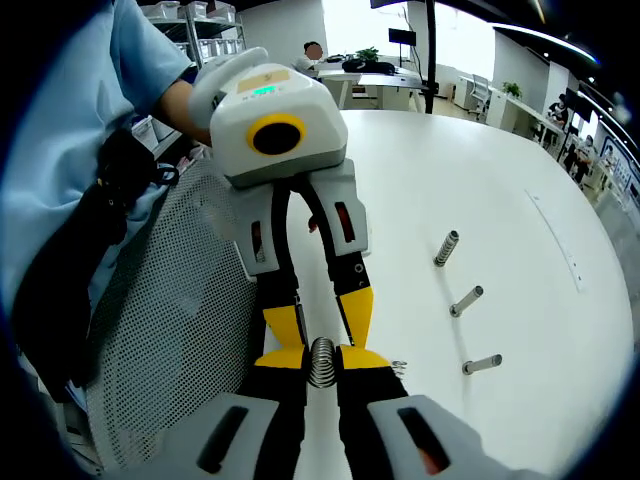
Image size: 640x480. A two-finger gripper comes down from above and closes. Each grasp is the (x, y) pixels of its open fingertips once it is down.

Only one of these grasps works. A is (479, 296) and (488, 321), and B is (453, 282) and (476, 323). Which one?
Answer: B

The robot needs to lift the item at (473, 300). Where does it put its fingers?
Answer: [[461, 287], [470, 318]]

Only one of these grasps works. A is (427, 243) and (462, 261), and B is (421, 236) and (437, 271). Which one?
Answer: A

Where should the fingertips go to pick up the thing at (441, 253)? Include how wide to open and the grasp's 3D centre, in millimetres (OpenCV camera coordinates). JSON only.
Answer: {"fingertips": [[435, 237], [457, 263]], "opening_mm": 44, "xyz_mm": [152, 3, 230]}

